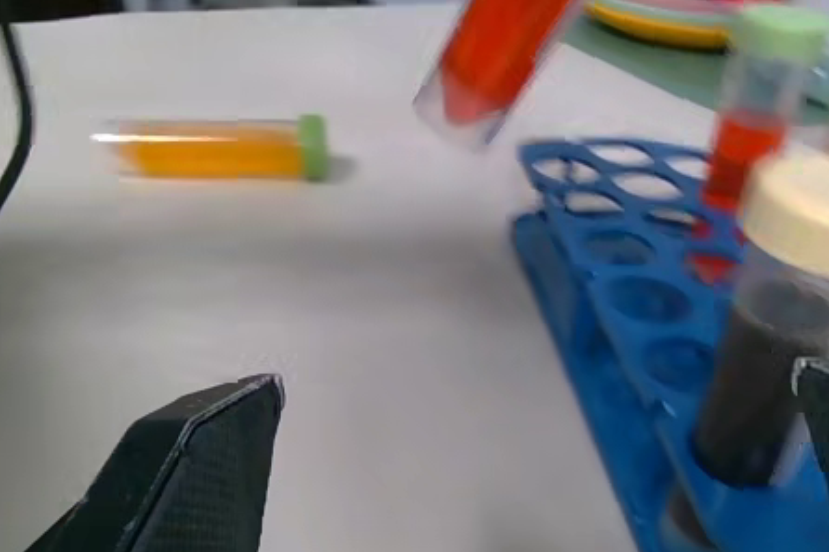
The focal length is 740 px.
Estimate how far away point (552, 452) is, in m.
0.236
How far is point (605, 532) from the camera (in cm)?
21.1
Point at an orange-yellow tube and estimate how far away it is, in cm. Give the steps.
Position in the image: (212, 151)
Edges: (112, 147), (328, 147)
Size in pixels = 328 - 112 = 216 px
Real size ~ 11.2 cm
Distance = focal length * real size / size in pixels = 740 * 11.2 / 216 = 38.4 cm
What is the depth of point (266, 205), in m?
0.368
